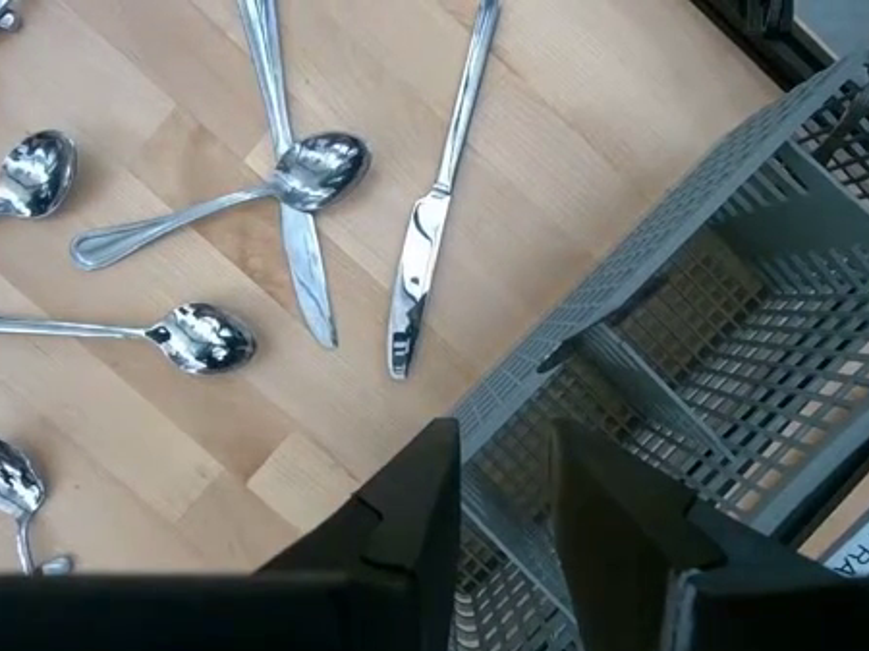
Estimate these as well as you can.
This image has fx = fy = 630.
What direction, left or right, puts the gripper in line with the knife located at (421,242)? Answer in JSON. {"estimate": "left"}
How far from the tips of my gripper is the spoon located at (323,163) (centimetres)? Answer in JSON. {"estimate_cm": 26.3}
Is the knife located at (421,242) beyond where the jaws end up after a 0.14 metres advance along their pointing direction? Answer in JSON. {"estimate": true}
